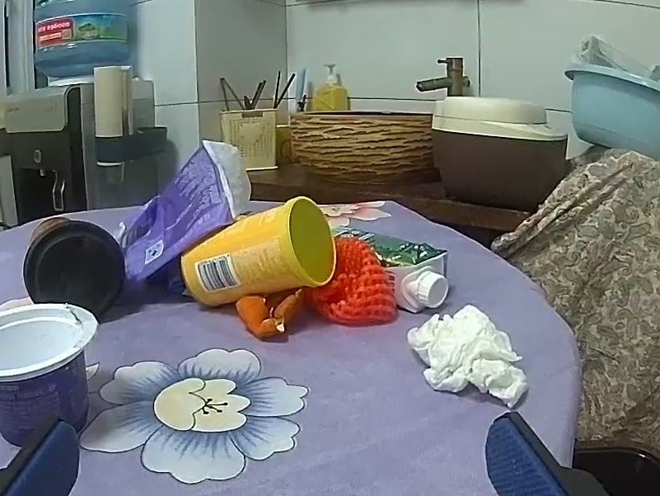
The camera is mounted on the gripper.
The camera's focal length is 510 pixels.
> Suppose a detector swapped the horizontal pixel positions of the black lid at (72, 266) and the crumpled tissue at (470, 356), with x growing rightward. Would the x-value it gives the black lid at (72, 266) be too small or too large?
Too large
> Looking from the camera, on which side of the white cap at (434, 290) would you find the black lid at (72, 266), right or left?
Left
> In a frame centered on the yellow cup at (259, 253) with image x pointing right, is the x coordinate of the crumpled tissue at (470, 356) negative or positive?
Positive
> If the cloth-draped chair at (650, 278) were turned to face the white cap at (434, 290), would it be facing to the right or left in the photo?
Left
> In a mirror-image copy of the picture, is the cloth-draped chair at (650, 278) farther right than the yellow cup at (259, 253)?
No
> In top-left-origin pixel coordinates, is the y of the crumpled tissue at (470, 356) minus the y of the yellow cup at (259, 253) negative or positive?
Positive
